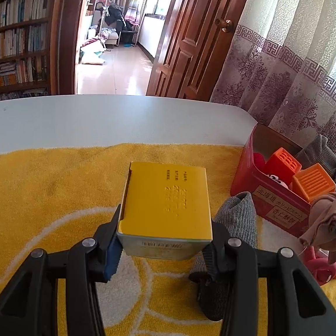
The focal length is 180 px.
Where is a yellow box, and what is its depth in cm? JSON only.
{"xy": [166, 203], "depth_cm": 8.2}
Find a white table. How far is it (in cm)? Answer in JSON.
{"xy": [88, 119], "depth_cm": 29.2}
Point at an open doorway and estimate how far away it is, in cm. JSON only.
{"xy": [114, 43], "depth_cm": 331.5}
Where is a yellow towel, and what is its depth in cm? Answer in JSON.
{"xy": [12, 195], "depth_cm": 15.1}
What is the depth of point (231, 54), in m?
0.580
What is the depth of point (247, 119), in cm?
46.5
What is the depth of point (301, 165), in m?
0.262
